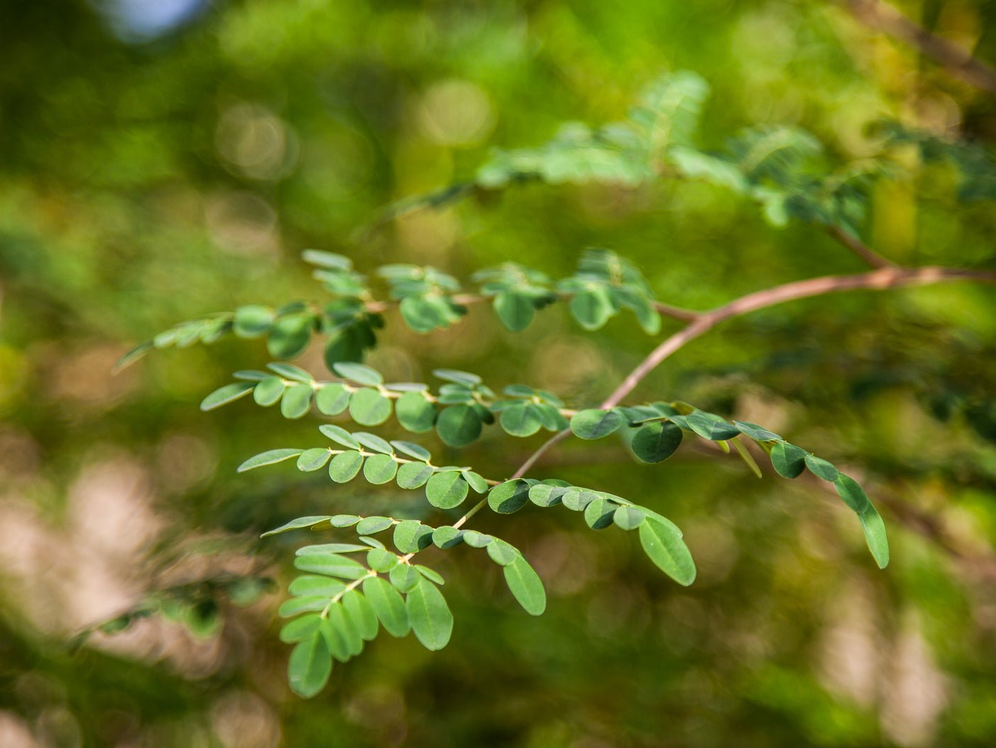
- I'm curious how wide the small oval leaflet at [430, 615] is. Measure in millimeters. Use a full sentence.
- From the image, the width of the small oval leaflet at [430, 615] is estimated at 8mm.
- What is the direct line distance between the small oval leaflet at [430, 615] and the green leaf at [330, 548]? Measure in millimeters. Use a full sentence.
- The real-world distance between the small oval leaflet at [430, 615] and the green leaf at [330, 548] is approximately 24mm.
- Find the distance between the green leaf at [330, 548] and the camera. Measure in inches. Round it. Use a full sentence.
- Seen from the camera, the green leaf at [330, 548] lies at a depth of 7in.
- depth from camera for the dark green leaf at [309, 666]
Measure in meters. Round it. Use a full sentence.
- The dark green leaf at [309, 666] lies at roughly 0.17m from the camera.
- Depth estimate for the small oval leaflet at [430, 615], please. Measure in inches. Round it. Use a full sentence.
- The range from the camera to the small oval leaflet at [430, 615] is 7in.
